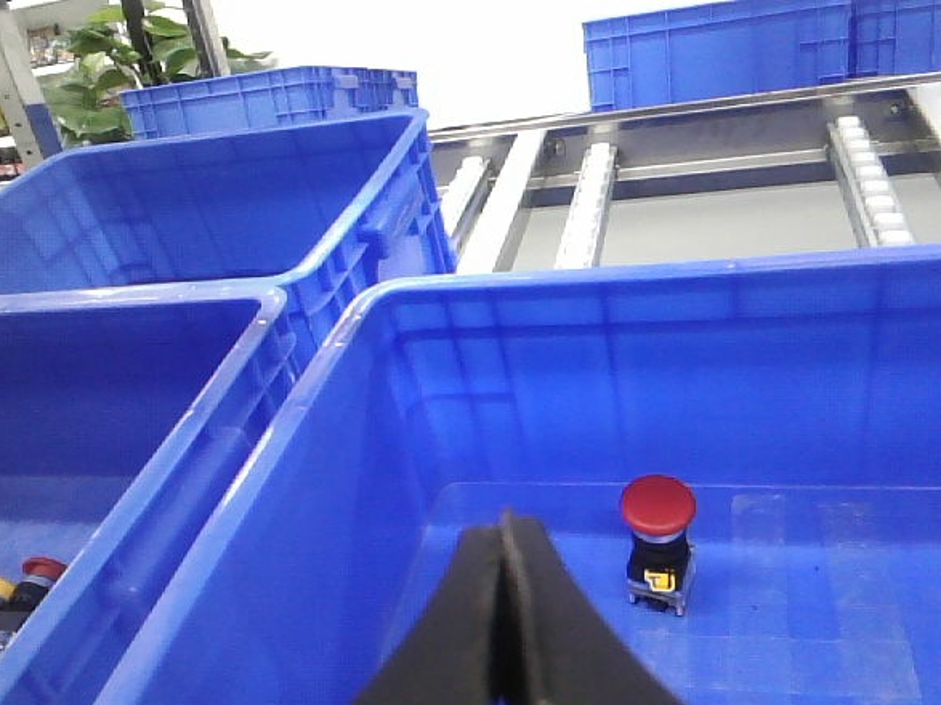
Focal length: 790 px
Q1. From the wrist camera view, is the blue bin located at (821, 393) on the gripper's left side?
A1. No.

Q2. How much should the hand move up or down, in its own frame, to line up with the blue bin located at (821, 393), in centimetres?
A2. 10.1 cm down.

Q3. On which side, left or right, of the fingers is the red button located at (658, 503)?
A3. Right.

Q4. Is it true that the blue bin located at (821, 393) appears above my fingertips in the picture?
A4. Yes.

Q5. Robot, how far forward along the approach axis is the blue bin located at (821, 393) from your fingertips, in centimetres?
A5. Approx. 31.9 cm.

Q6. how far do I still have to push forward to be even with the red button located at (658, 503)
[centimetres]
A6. Approx. 26.2 cm.

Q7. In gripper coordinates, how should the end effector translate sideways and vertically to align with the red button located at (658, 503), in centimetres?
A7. 8.4 cm to the right / 14.0 cm down.

